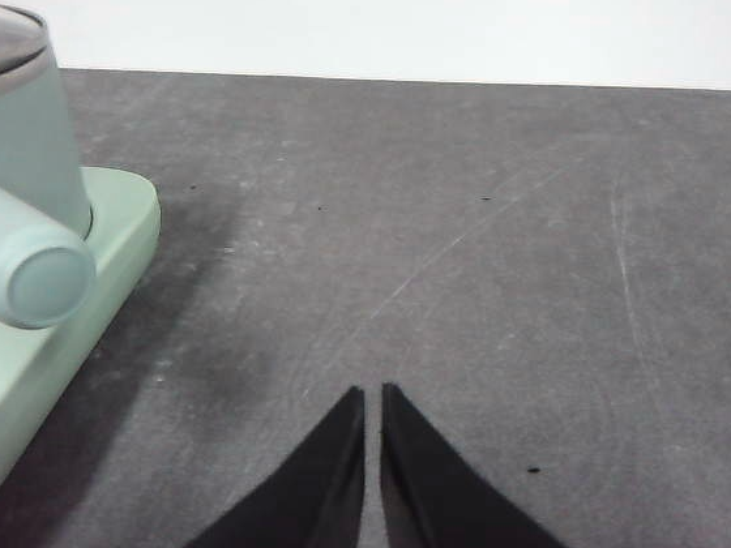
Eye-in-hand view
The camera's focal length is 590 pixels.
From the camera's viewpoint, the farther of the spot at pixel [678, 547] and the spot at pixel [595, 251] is the spot at pixel [595, 251].
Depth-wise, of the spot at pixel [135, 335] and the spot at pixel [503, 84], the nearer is the spot at pixel [135, 335].
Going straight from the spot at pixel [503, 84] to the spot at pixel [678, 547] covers 557 mm.
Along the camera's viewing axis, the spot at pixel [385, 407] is 109 mm out.
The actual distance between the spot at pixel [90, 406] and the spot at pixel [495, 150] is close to 385 mm.
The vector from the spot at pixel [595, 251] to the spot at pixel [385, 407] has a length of 318 mm.
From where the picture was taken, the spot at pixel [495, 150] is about 519 mm away.
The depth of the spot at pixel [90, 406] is 272 mm.
